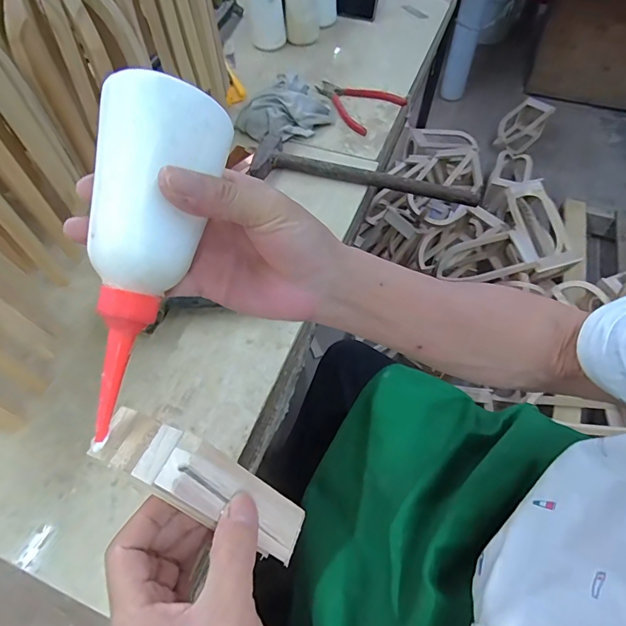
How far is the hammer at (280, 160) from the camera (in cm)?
57.9
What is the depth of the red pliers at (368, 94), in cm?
68.3
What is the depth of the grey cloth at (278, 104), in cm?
64.3
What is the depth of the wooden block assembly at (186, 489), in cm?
22.8
